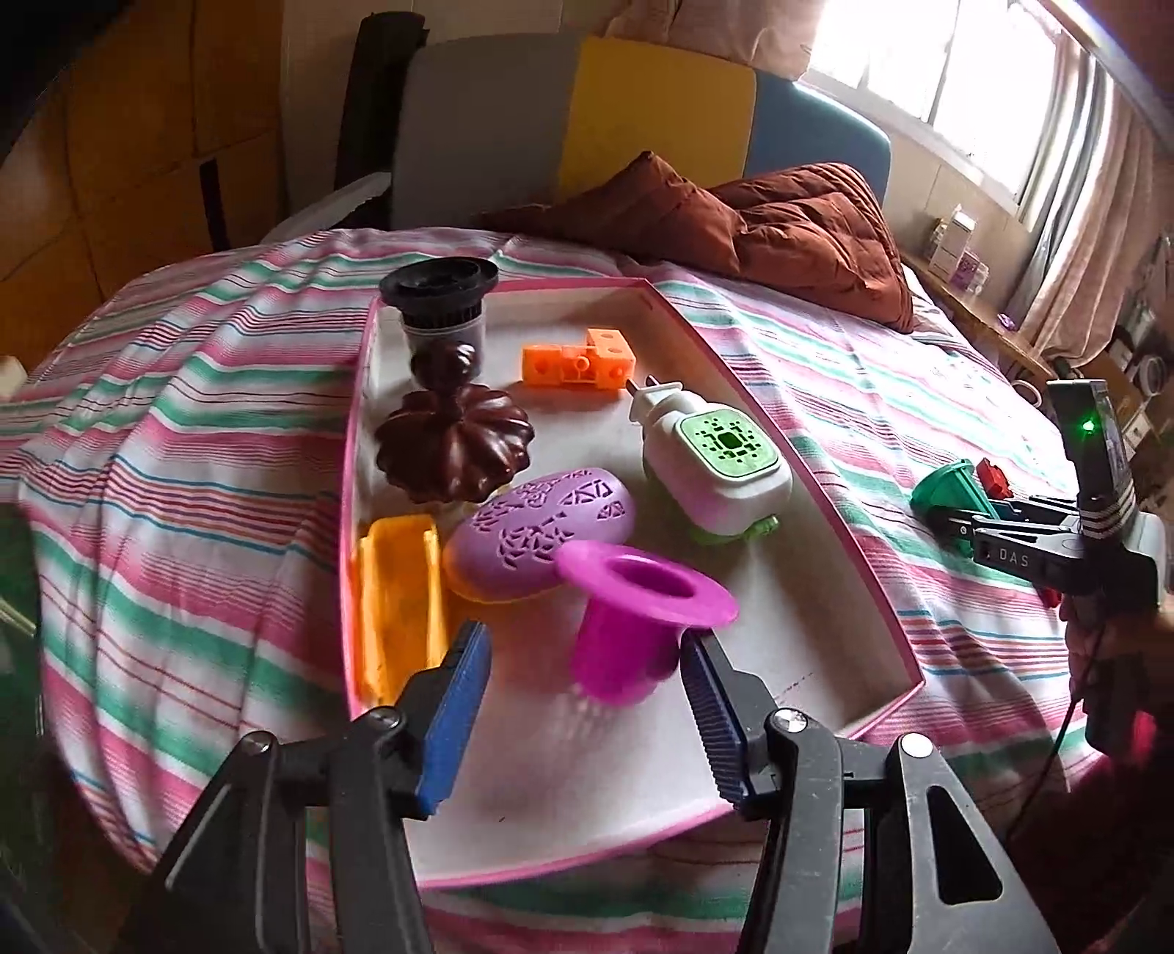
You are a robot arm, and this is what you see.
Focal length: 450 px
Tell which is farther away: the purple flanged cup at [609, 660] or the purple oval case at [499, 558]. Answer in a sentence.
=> Between the purple flanged cup at [609, 660] and the purple oval case at [499, 558], the object deeper in the scene is the purple oval case.
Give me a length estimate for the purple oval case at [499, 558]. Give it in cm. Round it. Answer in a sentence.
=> The actual length of the purple oval case at [499, 558] is close to 7 centimetres.
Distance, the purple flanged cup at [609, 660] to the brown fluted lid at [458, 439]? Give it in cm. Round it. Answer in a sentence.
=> The purple flanged cup at [609, 660] and the brown fluted lid at [458, 439] sit about 9 centimetres from each other.
